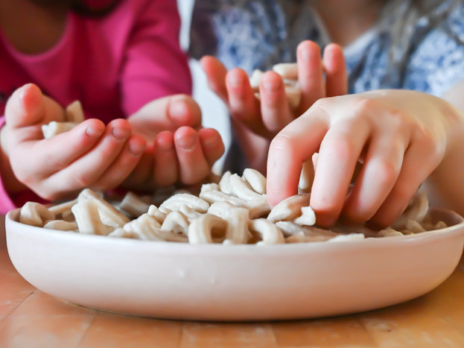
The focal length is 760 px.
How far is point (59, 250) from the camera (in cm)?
34.2
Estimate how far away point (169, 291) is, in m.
0.325
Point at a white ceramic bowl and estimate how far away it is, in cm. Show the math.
Pixel: (233, 273)
Endpoints: (17, 269), (449, 273)
Apparent size = √((449 - 17)² + (273 - 269)²) = 432 px
Actual size ≈ 18.8 cm
Depth = focal length · actual size / apparent size = 760 · 18.8 / 432 = 33.1 cm
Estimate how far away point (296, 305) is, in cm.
33.1
